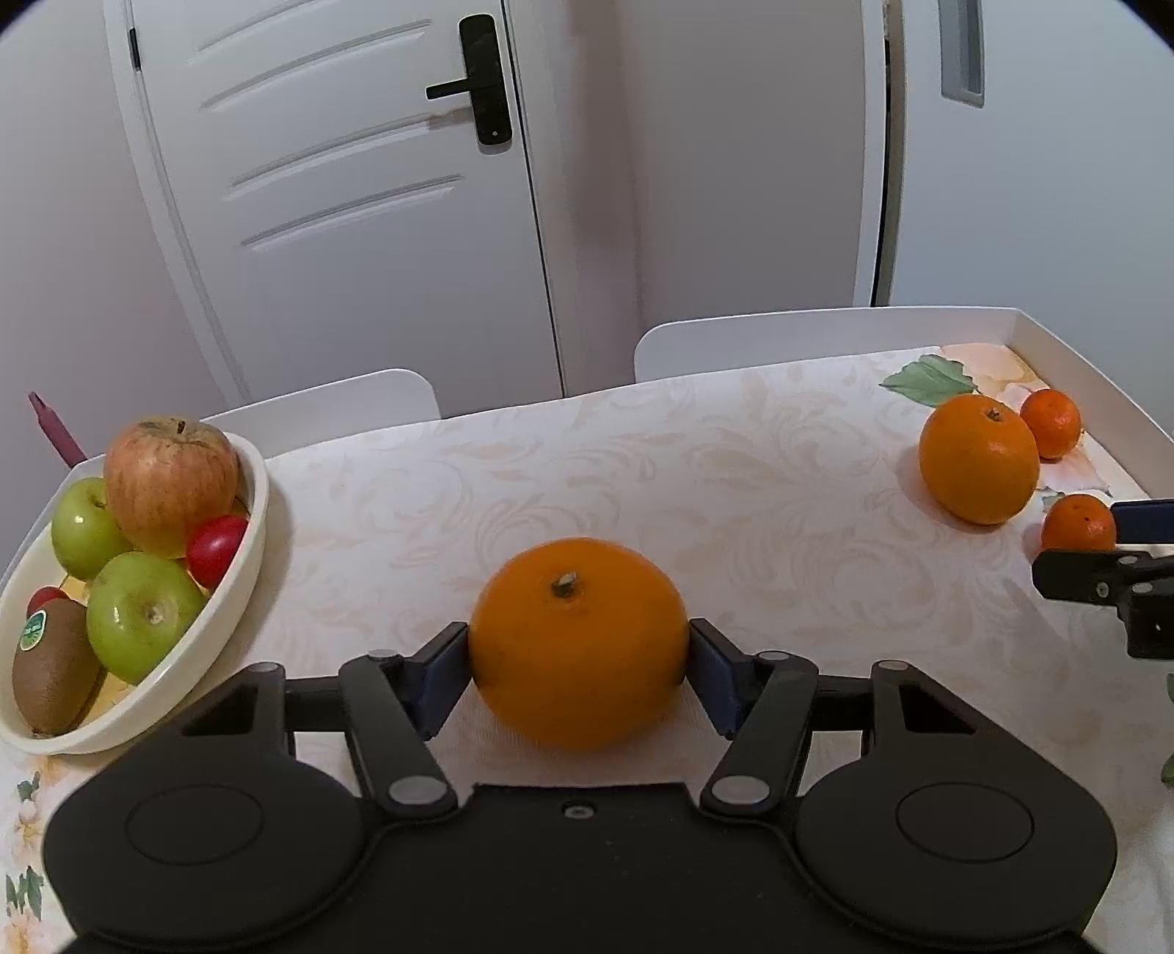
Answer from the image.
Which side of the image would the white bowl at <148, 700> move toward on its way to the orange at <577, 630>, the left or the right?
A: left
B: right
B
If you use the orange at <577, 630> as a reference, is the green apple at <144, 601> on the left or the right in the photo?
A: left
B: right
A
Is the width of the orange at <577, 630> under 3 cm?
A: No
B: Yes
A
